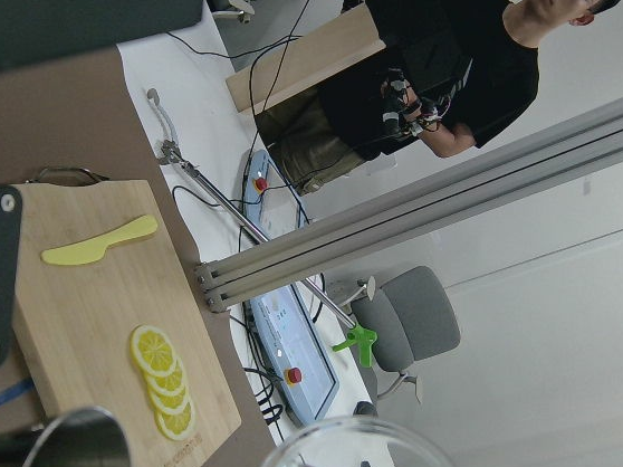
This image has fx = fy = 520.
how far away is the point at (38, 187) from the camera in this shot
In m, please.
0.49 m
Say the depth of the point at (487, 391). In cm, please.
257 cm
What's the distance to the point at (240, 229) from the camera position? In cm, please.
105 cm
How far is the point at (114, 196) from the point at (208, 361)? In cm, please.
23 cm
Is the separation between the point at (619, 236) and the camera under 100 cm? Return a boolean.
false
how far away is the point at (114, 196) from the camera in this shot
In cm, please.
58 cm
